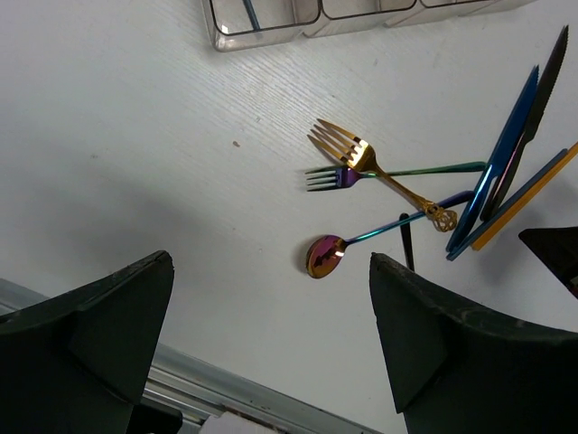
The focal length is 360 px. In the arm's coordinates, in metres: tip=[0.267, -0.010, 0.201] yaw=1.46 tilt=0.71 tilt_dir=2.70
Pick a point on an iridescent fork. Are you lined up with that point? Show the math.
Iridescent fork: pixel (331, 176)
Where the gripper would land, going straight down: (223, 195)
Gap right in the image ≈ 0.106 m
Gap up in the image ≈ 0.015 m
Image right, in the arm's axes = (cos(yaw), sin(yaw)) = (cos(1.46), sin(1.46)) = (0.111, 0.994)
Image up, in the arm's axes = (-sin(yaw), cos(yaw)) = (-0.994, 0.111)
Move = gap right · image right + gap up · image up = 0.106 · (0.111, 0.994) + 0.015 · (-0.994, 0.111) = (-0.003, 0.107) m
New position = tip + move = (0.267, -0.010) + (-0.003, 0.107) = (0.264, 0.097) m
Length of the move = √((-0.003)² + 0.107²) = 0.107 m
Lined up (within 0.02 m)? 0.107 ≥ 0.02, so no
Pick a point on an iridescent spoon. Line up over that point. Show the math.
Iridescent spoon: pixel (326, 252)
Where the gripper would land, going straight down: (223, 195)
Gap right in the image ≈ 0.096 m
Gap up in the image ≈ -0.058 m
Image right, in the arm's axes = (cos(yaw), sin(yaw)) = (cos(1.46), sin(1.46)) = (0.111, 0.994)
Image up, in the arm's axes = (-sin(yaw), cos(yaw)) = (-0.994, 0.111)
Move = gap right · image right + gap up · image up = 0.096 · (0.111, 0.994) + (-0.058) · (-0.994, 0.111) = (0.068, 0.089) m
New position = tip + move = (0.267, -0.010) + (0.068, 0.089) = (0.335, 0.079) m
Length of the move = √(0.068² + 0.089²) = 0.112 m
Already lined up (within 0.02 m)? 0.112 ≥ 0.02, so no
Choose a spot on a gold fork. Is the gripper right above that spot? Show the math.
Gold fork: pixel (358, 154)
Where the gripper would land, going straight down: (223, 195)
Gap right in the image ≈ 0.128 m
Gap up in the image ≈ 0.037 m
Image right, in the arm's axes = (cos(yaw), sin(yaw)) = (cos(1.46), sin(1.46)) = (0.111, 0.994)
Image up, in the arm's axes = (-sin(yaw), cos(yaw)) = (-0.994, 0.111)
Move = gap right · image right + gap up · image up = 0.128 · (0.111, 0.994) + 0.037 · (-0.994, 0.111) = (-0.023, 0.131) m
New position = tip + move = (0.267, -0.010) + (-0.023, 0.131) = (0.244, 0.121) m
Length of the move = √((-0.023)² + 0.131²) = 0.133 m
Lined up (within 0.02 m)? 0.133 ≥ 0.02, so no
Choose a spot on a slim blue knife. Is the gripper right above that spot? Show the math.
Slim blue knife: pixel (498, 160)
Where the gripper would land, going straight down: (223, 195)
Gap right in the image ≈ 0.300 m
Gap up in the image ≈ 0.028 m
Image right, in the arm's axes = (cos(yaw), sin(yaw)) = (cos(1.46), sin(1.46)) = (0.111, 0.994)
Image up, in the arm's axes = (-sin(yaw), cos(yaw)) = (-0.994, 0.111)
Move = gap right · image right + gap up · image up = 0.300 · (0.111, 0.994) + 0.028 · (-0.994, 0.111) = (0.005, 0.301) m
New position = tip + move = (0.267, -0.010) + (0.005, 0.301) = (0.272, 0.291) m
Length of the move = √(0.005² + 0.301²) = 0.301 m
Lined up (within 0.02 m)? 0.301 ≥ 0.02, so no
